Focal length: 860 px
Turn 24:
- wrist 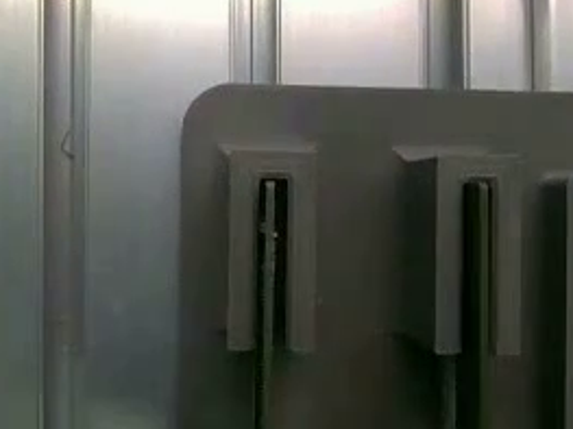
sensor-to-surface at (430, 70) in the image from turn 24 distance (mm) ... 182
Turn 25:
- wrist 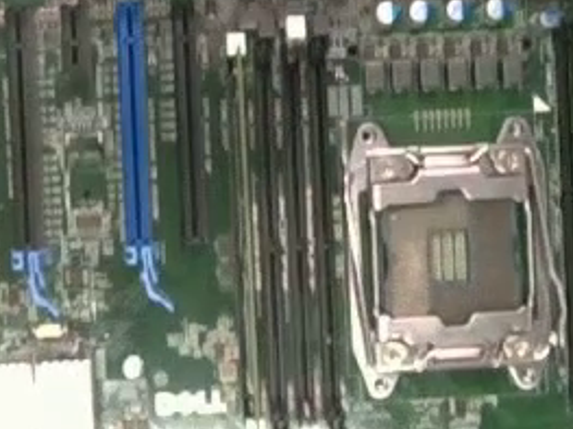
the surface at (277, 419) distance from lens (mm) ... 322
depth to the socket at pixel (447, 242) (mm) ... 328
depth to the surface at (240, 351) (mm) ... 324
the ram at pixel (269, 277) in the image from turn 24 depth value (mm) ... 150
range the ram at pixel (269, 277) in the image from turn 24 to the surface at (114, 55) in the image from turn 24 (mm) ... 59
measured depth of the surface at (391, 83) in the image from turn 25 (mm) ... 324
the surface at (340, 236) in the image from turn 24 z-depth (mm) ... 174
